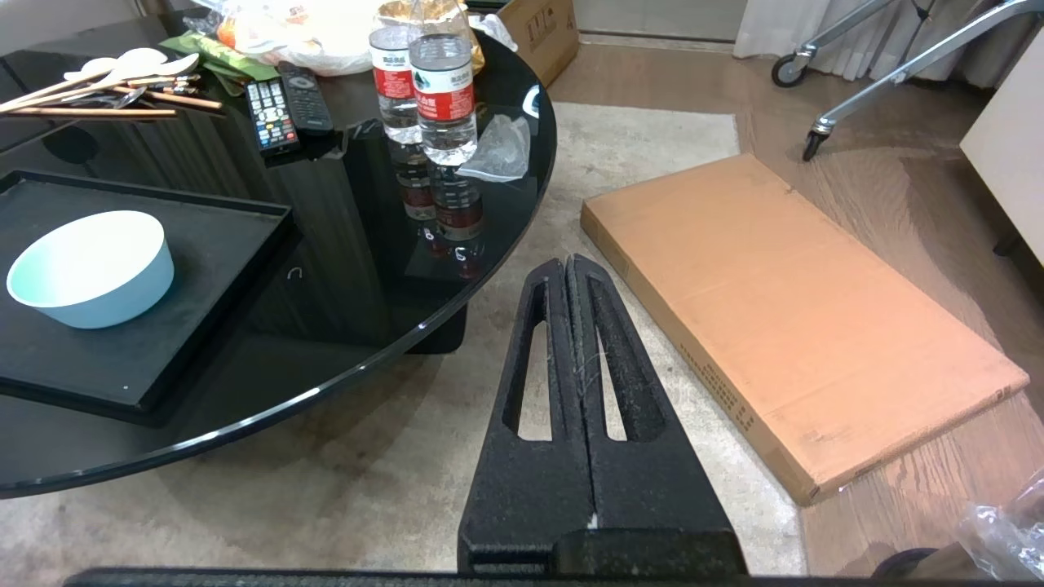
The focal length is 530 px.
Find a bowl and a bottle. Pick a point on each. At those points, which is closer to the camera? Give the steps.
Bowl: pixel (92, 274), depth: about 48.2 cm
Bottle: pixel (440, 33), depth: about 53.5 cm
Compare the depths: 48.2 < 53.5
Closer to the camera: bowl
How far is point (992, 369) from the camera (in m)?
0.842
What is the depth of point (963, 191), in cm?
130.8
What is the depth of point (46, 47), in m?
0.870
